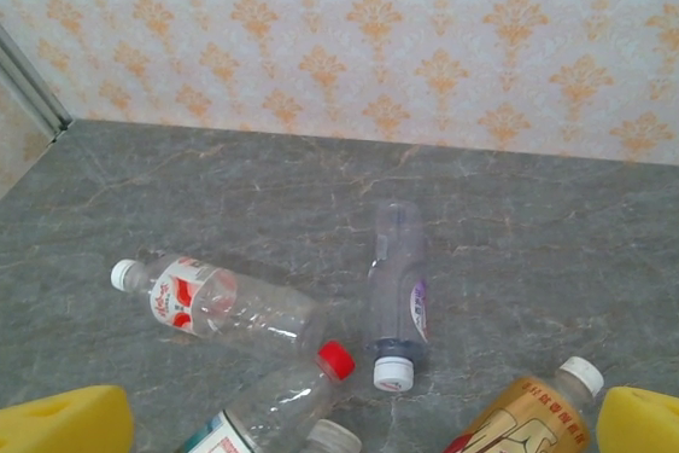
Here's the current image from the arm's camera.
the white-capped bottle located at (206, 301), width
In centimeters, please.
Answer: 6.4 cm
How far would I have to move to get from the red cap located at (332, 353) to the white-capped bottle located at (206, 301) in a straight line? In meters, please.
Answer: 0.124 m
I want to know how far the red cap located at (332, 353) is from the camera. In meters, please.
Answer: 0.388 m
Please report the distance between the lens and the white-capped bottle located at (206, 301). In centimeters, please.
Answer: 41.9 cm
